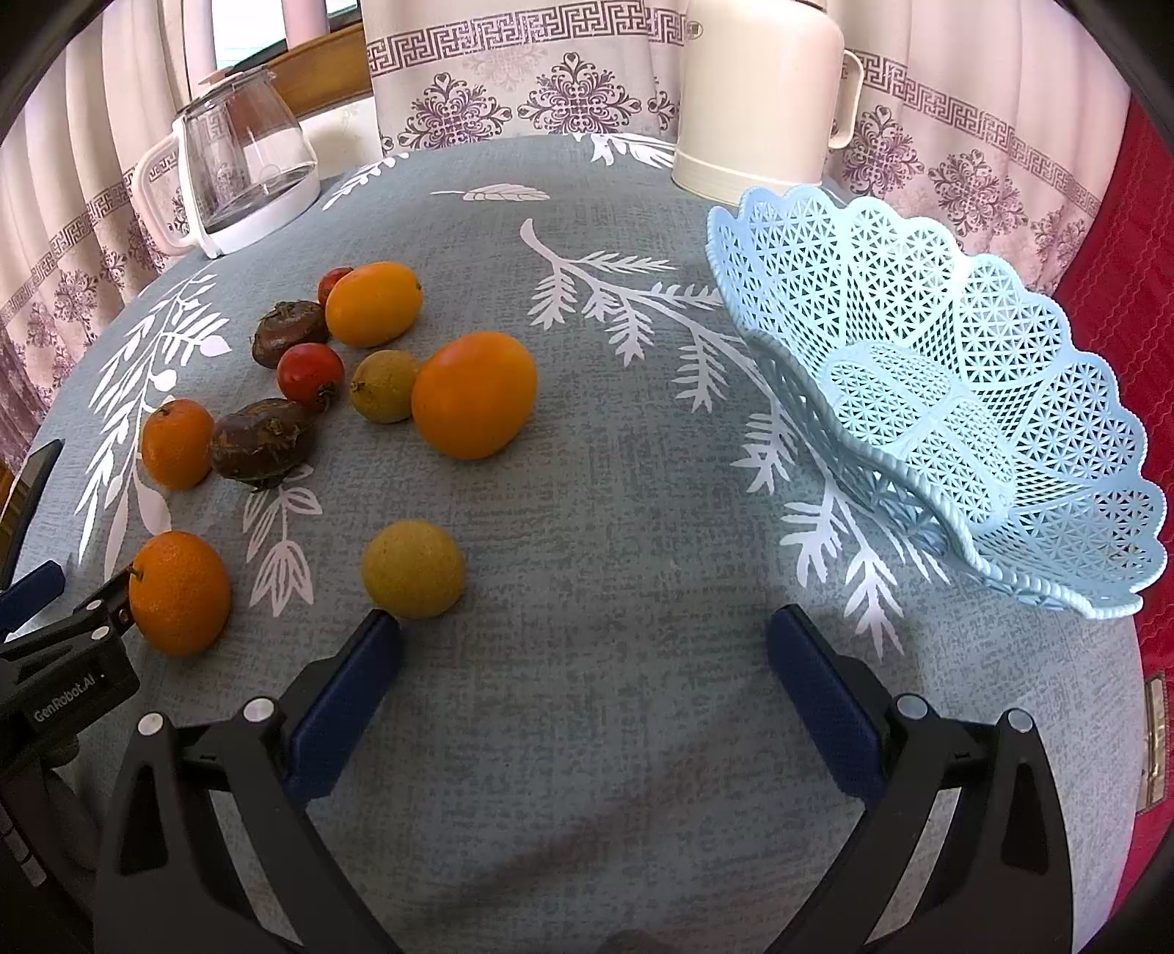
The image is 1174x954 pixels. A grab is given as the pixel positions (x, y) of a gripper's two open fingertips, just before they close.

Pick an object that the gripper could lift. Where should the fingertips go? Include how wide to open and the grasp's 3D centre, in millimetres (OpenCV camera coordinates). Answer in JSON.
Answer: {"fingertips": [[387, 443], [572, 385]], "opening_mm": 64, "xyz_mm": [-33, -23, 142]}

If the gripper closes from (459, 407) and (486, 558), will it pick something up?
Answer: No

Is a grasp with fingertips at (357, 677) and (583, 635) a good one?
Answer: No

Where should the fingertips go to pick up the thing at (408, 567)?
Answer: [[348, 646], [485, 521]]

